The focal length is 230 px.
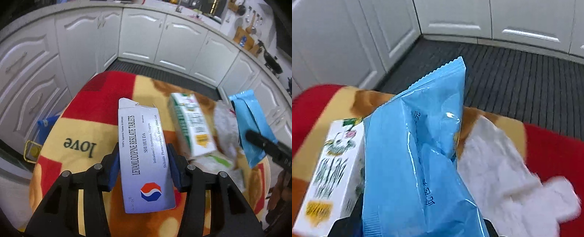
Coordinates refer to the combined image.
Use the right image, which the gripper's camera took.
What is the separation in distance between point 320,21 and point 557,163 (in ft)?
2.722

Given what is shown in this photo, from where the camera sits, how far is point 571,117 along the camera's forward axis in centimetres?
86.6

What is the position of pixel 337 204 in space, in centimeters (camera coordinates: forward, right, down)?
(14.5, -7.3, 6.3)

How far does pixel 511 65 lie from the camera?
1151 millimetres

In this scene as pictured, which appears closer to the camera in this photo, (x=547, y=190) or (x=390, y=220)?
(x=390, y=220)

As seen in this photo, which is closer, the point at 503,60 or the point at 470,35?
the point at 503,60

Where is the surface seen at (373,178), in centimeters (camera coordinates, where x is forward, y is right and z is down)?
(9.3, -2.8, 2.6)

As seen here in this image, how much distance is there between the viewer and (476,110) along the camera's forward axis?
244 millimetres

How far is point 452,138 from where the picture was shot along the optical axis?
0.108m

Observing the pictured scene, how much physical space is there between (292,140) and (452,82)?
251 mm

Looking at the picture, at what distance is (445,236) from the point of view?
76 millimetres

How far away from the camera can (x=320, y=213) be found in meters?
0.142

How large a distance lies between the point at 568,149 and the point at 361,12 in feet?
3.145

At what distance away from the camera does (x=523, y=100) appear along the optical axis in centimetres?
96.6

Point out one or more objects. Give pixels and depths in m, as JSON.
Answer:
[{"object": "blue wrapper", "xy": [420, 176], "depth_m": 0.085}]

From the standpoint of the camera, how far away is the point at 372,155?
0.331 feet

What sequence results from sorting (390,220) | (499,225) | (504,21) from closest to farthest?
(390,220) < (499,225) < (504,21)

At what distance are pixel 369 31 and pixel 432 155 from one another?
3.292 feet
